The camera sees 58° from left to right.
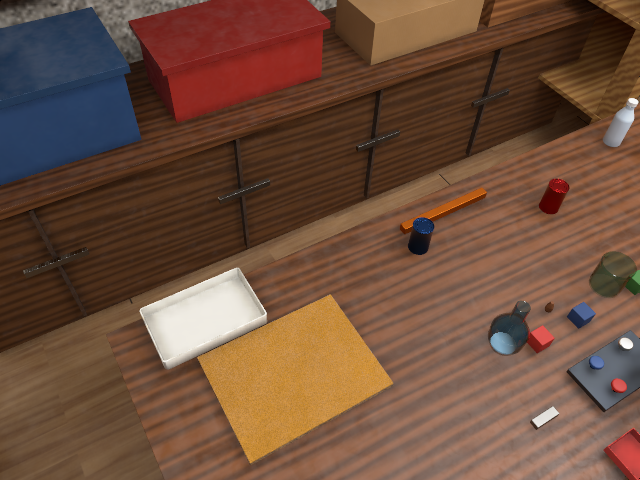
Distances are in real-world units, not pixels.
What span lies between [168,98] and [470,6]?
140.4cm

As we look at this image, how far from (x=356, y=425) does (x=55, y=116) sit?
4.553 ft

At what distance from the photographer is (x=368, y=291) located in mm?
1815

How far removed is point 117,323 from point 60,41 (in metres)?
1.225

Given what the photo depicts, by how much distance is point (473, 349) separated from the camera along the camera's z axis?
1.695m

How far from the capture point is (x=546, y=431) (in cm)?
154.4

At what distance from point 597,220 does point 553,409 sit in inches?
30.97

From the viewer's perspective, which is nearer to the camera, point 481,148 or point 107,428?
point 107,428

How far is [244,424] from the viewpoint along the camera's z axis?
1513mm

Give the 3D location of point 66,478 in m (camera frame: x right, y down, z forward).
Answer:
(-0.952, 0.896, 2.177)

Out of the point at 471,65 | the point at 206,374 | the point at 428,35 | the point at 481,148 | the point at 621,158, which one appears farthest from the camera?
the point at 481,148

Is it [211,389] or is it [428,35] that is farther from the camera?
[428,35]

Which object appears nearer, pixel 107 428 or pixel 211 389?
pixel 211 389

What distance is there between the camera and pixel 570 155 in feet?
7.388

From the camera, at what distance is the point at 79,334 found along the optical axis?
101.06 inches

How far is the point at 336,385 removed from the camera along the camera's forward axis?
1.591m

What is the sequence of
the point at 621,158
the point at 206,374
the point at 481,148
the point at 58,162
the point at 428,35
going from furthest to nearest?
the point at 481,148
the point at 428,35
the point at 621,158
the point at 58,162
the point at 206,374

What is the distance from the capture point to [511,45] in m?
2.861

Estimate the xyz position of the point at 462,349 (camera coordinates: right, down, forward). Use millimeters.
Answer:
(417, 320, 1694)

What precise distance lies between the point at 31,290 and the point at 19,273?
0.119 metres

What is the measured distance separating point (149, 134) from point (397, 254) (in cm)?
104.6

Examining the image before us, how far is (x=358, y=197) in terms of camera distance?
3088mm

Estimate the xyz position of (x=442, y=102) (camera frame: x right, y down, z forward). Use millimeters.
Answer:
(611, -686, 2892)
